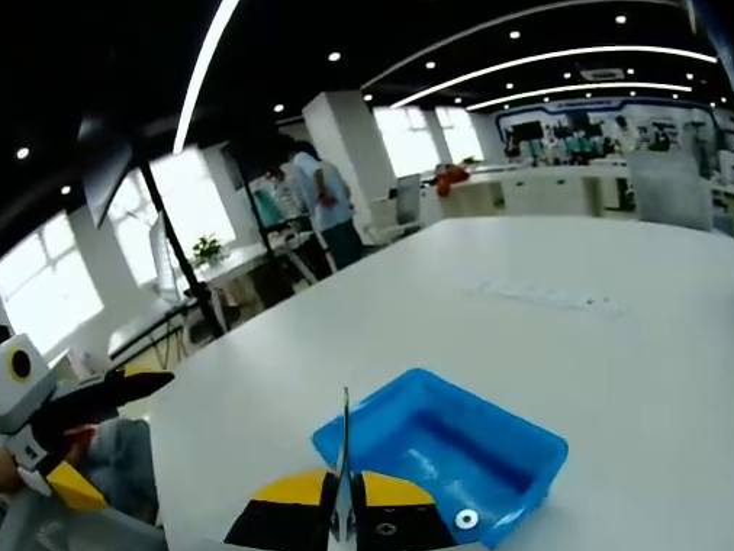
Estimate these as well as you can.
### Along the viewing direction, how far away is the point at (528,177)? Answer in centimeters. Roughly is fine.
Approx. 224 cm

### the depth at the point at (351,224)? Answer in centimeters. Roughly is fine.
Approx. 235 cm

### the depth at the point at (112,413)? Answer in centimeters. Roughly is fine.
Approx. 18 cm

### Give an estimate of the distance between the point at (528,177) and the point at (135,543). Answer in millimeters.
Approx. 2859 mm

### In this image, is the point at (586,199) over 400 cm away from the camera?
No

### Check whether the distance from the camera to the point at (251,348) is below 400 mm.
No

